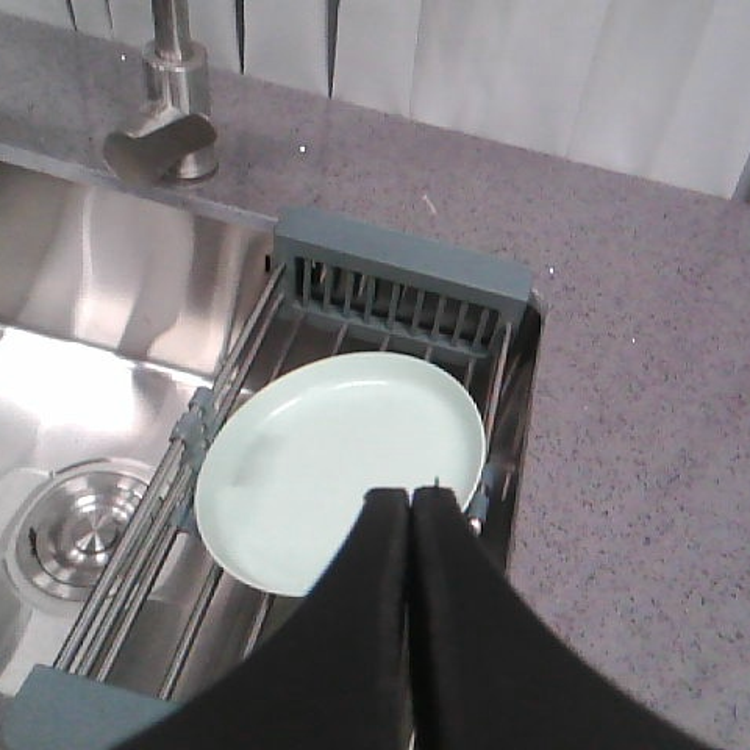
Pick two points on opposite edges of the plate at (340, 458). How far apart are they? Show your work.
Actual size ≈ 18.2 cm
Endpoints: (200, 535), (466, 391)
Apparent size = √((466 − 200)² + (535 − 391)²) = 302 px
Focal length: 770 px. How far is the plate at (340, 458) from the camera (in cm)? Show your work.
Depth = focal length × actual size ÷ apparent size = 770 × 18.2 ÷ 302 = 46.4 cm
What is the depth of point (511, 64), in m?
0.633
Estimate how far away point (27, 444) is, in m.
0.652
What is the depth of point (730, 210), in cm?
65.4
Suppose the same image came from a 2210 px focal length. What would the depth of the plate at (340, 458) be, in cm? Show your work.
Depth = focal length × actual size ÷ apparent size = 2210 × 18.2 ÷ 302 = 133.2 cm
